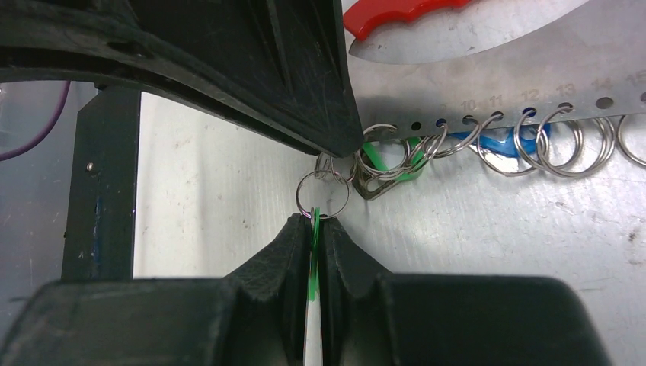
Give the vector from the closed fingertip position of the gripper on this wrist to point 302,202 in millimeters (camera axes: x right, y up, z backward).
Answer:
(-6, 8, -26)

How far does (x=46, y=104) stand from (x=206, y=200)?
1.382 feet

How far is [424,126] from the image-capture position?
0.143 m

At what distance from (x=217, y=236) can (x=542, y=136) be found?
7.05 inches

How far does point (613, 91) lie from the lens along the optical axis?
0.109m

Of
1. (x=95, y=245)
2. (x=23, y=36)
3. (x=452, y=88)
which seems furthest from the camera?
(x=95, y=245)

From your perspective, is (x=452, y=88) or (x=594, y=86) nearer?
(x=594, y=86)

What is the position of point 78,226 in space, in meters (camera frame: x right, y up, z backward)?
(-0.242, -0.044, -0.327)

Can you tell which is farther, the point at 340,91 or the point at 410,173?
the point at 410,173

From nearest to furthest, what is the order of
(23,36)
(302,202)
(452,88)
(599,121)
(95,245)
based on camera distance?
1. (23,36)
2. (599,121)
3. (452,88)
4. (302,202)
5. (95,245)

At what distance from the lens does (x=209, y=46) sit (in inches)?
3.52

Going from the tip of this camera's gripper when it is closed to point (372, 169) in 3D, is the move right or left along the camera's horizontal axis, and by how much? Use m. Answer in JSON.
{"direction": "right", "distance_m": 0.027}

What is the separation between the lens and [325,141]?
0.116m

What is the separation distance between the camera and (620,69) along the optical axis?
10.9 centimetres

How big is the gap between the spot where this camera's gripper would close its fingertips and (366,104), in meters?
0.064

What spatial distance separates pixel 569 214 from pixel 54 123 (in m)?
0.495

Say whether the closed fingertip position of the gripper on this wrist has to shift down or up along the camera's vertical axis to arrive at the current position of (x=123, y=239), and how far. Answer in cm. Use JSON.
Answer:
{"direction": "down", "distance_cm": 3.0}

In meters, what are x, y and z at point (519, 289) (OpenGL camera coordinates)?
(0.020, -0.011, -0.032)

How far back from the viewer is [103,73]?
9.7 centimetres

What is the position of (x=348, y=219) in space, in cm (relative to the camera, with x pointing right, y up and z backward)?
(1.3, -1.8, -15.8)

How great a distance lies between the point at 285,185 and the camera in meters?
0.185

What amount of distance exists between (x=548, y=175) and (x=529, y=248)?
1.05 inches

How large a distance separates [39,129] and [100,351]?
59.3 centimetres

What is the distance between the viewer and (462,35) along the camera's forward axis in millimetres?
143

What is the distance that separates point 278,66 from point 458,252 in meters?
0.095

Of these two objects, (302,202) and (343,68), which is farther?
(302,202)

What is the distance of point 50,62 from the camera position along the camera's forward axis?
0.089 metres
